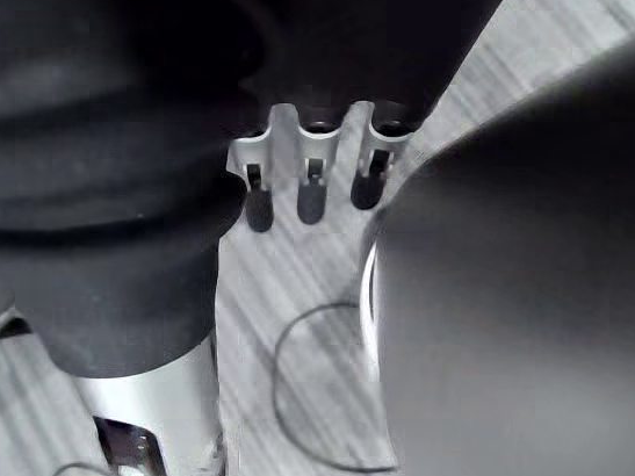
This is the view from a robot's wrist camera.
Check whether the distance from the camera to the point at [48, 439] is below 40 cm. No
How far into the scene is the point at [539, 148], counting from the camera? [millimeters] Around 112 mm
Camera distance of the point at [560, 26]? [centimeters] Around 51.9 cm
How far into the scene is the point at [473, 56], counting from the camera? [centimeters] Around 54.4 cm
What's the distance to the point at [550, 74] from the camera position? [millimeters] Around 517 mm
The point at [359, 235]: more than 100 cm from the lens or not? No
